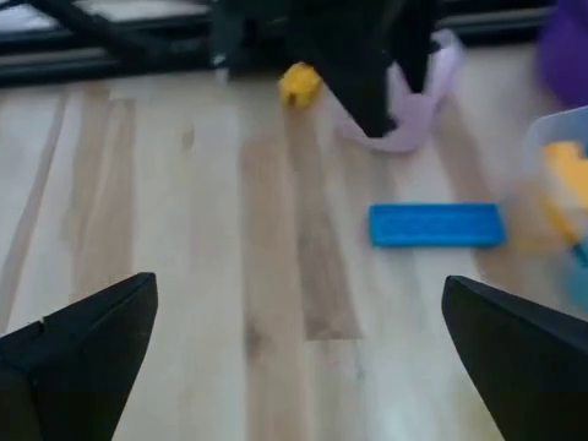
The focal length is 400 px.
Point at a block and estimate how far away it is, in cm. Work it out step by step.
Location: (404, 224)
Edges: (369, 225), (502, 225)
Apparent size = 502 − 369 = 133 px
True size ≈ 10.1 cm
Distance = focal length × true size ÷ apparent size = 400 × 10.1 ÷ 133 = 30.4 cm
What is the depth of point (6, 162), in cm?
37.6
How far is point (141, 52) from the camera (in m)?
0.399
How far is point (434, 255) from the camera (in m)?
0.304
